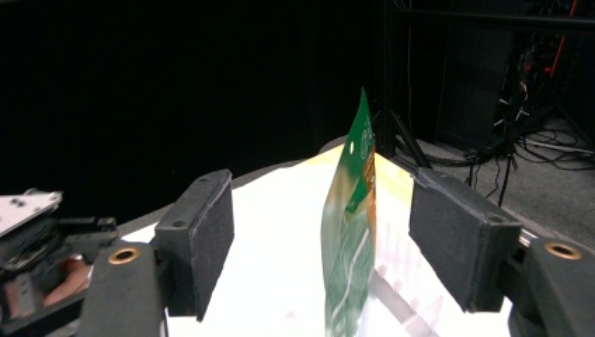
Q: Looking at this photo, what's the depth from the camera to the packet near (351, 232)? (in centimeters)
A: 19.5
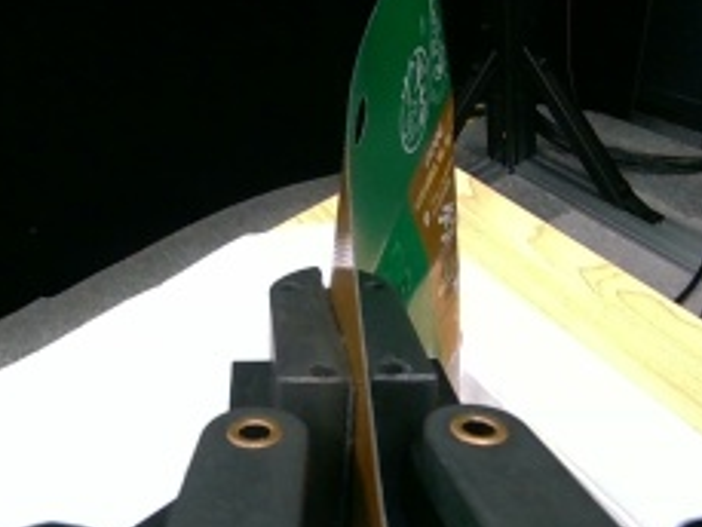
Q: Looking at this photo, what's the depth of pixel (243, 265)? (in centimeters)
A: 50.0
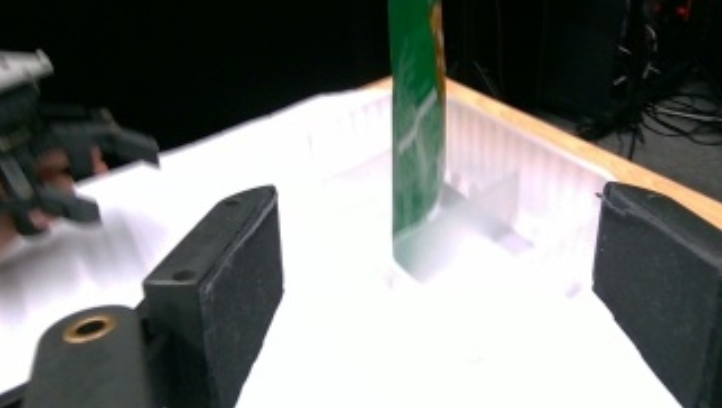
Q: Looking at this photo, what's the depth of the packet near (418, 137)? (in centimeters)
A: 32.7
